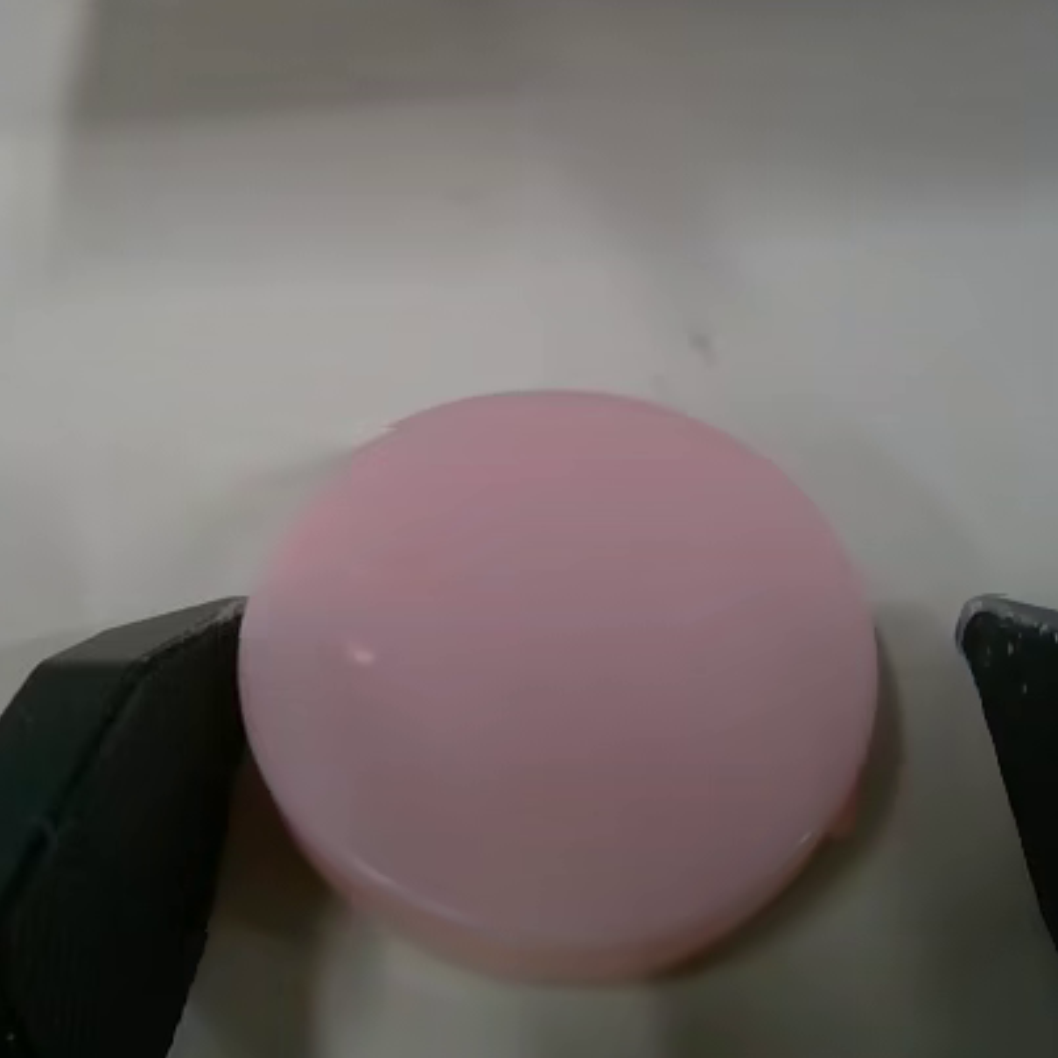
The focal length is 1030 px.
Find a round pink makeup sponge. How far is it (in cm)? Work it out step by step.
Location: (557, 647)
Opposite edges: (329, 486), (793, 873)
Size in pixels = sqrt((793 - 329)^2 + (873 - 486)^2) = 604 px
True size ≈ 5.3 cm
Depth = focal length * true size / size in pixels = 1030 * 5.3 / 604 = 9.0 cm
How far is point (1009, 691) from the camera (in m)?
0.093
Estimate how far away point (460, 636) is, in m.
0.087
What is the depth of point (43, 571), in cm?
11.6
